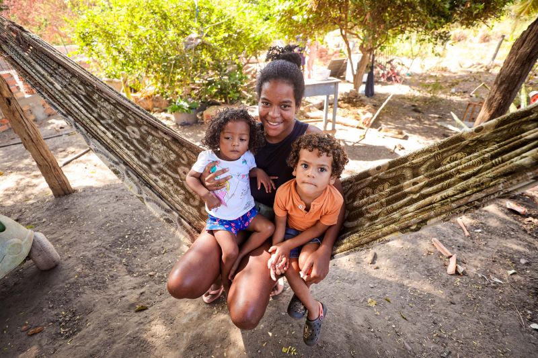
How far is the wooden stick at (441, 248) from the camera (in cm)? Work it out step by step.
Endpoints: (431, 238), (450, 257)
Actual size: about 20.7 cm
Size in the image = sqrt((450 - 431)^2 + (257 - 238)^2) = 27 px
Focal length: about 270 px
Depth = focal length * actual size / size in the image = 270 * 20.7 / 27 = 207.0 cm
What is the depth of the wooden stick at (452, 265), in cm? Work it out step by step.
Endpoints: (454, 254), (450, 274)
Actual size: about 15.2 cm
Size in the image = sqrt((454 - 450)^2 + (274 - 254)^2) = 20 px
Depth = focal length * actual size / size in the image = 270 * 15.2 / 20 = 205.2 cm
